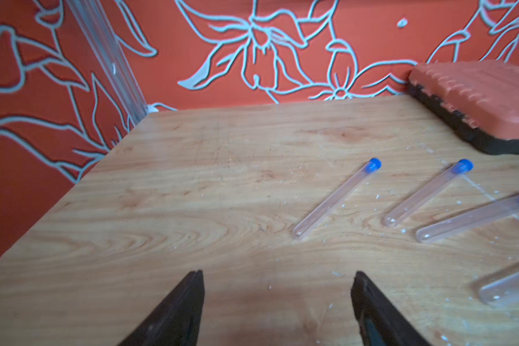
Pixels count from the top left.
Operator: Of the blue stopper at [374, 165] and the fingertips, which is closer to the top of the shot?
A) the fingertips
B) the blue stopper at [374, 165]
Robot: B
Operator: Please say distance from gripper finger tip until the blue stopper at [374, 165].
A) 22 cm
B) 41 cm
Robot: A
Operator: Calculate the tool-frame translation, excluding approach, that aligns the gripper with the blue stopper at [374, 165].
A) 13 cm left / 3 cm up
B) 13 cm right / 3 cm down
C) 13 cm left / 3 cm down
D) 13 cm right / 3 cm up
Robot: B
